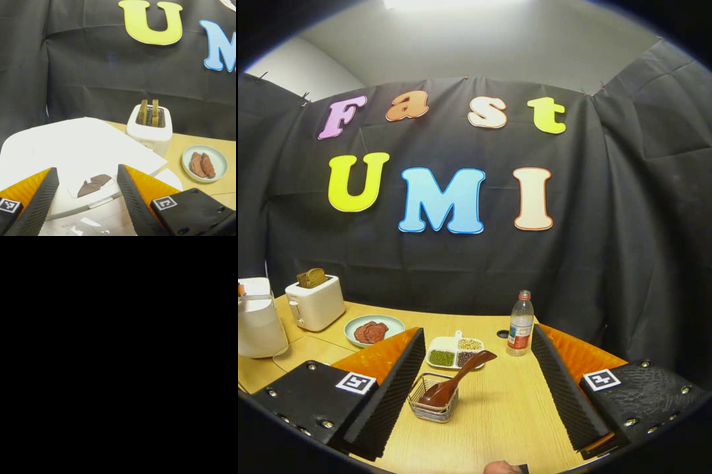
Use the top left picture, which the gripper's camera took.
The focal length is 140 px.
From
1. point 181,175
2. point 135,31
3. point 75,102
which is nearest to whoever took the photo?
point 181,175

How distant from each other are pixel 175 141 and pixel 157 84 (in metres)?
0.32

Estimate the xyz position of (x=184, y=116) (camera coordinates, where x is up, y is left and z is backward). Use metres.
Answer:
(0.001, -0.354, -0.672)

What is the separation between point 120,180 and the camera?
0.454ft

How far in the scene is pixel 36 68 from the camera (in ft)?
2.32

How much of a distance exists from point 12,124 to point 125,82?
721 mm

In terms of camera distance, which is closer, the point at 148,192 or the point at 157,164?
the point at 148,192

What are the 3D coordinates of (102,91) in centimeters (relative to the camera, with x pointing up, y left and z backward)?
(16.3, 8.3, -73.1)

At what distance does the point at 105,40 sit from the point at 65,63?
0.953ft

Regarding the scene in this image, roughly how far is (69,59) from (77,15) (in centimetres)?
33.3

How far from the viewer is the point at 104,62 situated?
2.181ft

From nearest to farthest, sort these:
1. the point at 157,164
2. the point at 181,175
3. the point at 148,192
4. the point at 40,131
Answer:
the point at 148,192 < the point at 157,164 < the point at 40,131 < the point at 181,175

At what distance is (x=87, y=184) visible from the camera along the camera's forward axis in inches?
5.55

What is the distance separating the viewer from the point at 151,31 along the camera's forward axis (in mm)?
544

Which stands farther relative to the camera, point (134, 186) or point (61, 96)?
point (61, 96)

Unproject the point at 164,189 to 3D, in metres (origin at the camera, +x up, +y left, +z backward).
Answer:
(-0.068, -0.044, -0.098)

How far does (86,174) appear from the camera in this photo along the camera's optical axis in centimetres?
15.9

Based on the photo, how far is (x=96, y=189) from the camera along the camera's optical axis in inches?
5.23

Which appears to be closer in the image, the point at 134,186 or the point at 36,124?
the point at 134,186

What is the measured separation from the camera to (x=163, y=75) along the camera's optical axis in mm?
628

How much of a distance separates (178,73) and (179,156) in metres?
0.43

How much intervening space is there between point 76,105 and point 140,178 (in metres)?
0.75

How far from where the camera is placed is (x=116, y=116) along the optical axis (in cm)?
77.1
